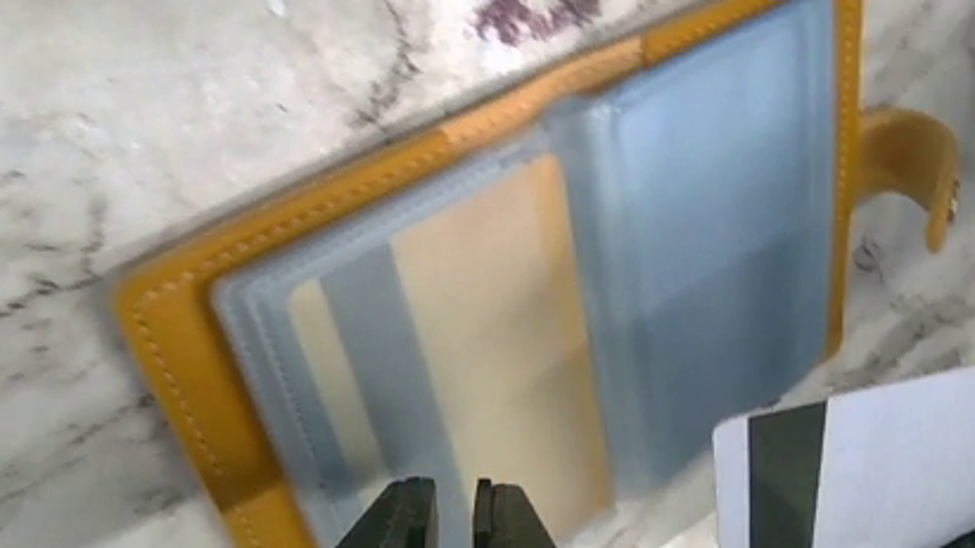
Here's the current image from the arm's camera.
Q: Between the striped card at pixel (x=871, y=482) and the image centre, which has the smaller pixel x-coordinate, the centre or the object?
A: The centre
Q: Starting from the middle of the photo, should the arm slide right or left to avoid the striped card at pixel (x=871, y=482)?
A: Left
